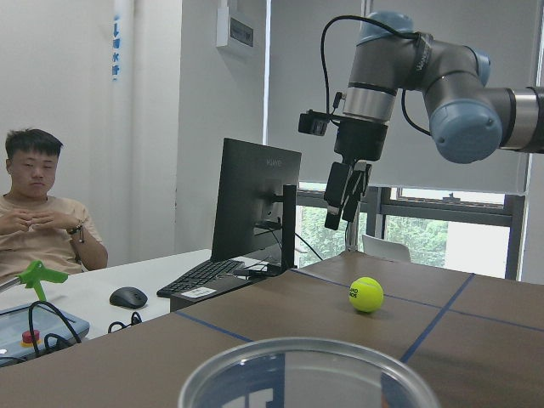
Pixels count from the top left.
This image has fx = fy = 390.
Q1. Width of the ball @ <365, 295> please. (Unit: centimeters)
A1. 6.8 cm wide.

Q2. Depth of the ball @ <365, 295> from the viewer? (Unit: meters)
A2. The ball @ <365, 295> sits about 0.772 m away.

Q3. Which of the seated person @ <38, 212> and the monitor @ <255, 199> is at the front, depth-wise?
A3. Pretty sure it's the monitor.

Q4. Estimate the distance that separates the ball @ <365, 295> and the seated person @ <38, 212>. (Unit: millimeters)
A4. Straight line: 1388 mm.

